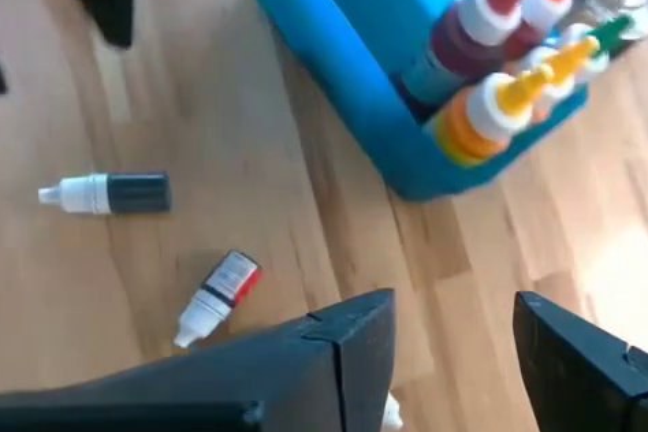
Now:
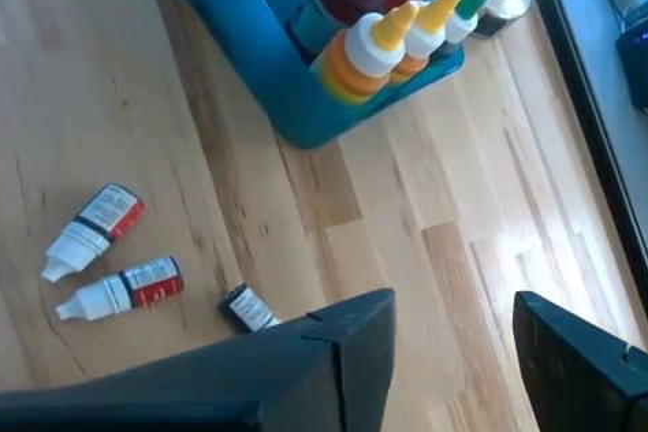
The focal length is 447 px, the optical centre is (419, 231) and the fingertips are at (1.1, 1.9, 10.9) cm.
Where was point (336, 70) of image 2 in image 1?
[455, 135]
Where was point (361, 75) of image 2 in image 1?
[482, 140]
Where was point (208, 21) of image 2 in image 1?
[322, 82]
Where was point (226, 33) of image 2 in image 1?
[339, 94]
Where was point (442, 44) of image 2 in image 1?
[569, 92]
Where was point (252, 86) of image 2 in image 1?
[363, 143]
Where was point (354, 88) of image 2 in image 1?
[473, 151]
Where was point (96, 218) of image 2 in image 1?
[220, 286]
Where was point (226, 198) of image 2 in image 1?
[337, 256]
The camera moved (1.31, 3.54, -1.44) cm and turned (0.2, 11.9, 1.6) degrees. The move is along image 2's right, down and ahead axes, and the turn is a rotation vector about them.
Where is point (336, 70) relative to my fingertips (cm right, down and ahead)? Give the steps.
Same point in image 1: (455, 135)
Lens distortion: small
Corrected for the turn = (455, 135) rotated by (-0.2, -11.9, -1.6) degrees = (359, 136)
Shift in y = 136 − 70 = 66 px
Pixels from centre = 136 − 231 = -95 px
Depth = (focal length × move down − pixels from centre × move ahead) / shift = (447 × 3.54 − (-95) × (-1.44)) / 66 = (1582.38 − 136.8) / 66 = 1445.58 / 66 = 21.9 cm
Right of the camera = (x − centre x) × depth / focal length = (336 − 419) × 21.9 / 447 = -4.1 cm
Down from the camera = (y − centre y) × depth / focal length = (70 − 231) × 21.9 / 447 = -7.9 cm
From the fingertips = (right, down, depth) − fingertips = (-4.1, -7.9, 21.9) − (1.1, 1.9, 10.9) = (-5.2, -9.8, 11.0) cm
Between the fingers? no
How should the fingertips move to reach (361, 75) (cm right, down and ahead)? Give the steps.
Same point in image 1: (482, 140)
Lens distortion: small
Corrected for the turn = (482, 140) rotated by (-0.2, -11.9, -1.6) degrees = (386, 142)
Shift in y = 142 − 75 = 67 px
Pixels from centre = 142 − 231 = -89 px
Depth = (focal length × move down − pixels from centre × move ahead) / shift = (447 × 3.54 − (-89) × (-1.44)) / 67 = (1582.38 − 128.16) / 67 = 1454.22 / 67 = 21.7 cm
Right of the camera = (x − centre x) × depth / focal length = (361 − 419) × 21.7 / 447 = -2.8 cm
Down from the camera = (y − centre y) × depth / focal length = (75 − 231) × 21.7 / 447 = -7.6 cm
From the fingertips = (right, down, depth) − fingertips = (-2.8, -7.6, 21.7) − (1.1, 1.9, 10.9) = (-3.9, -9.5, 10.8) cm
Between the fingers? no
